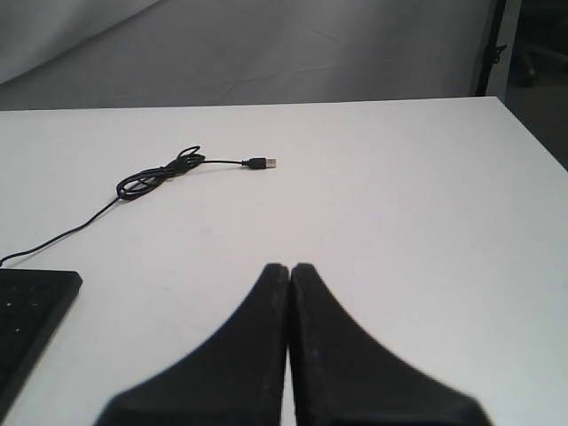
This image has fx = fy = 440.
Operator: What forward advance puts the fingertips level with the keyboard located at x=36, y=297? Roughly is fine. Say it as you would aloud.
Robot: eighteen centimetres
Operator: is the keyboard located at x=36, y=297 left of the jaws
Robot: yes
